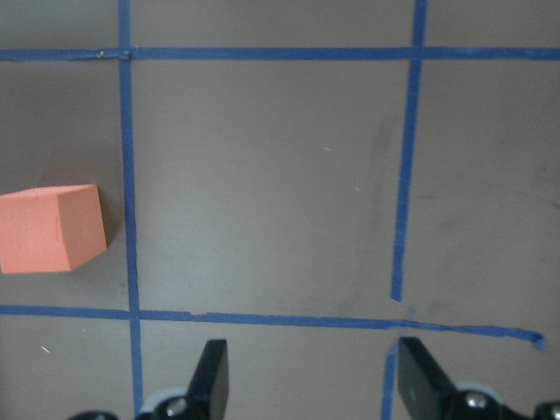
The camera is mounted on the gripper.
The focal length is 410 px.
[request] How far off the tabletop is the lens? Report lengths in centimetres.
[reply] 35.4 cm
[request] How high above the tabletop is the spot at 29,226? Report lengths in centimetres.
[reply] 6.0 cm
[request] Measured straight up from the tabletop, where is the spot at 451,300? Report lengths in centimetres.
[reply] 0.0 cm
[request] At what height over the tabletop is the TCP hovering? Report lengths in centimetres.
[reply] 20.7 cm
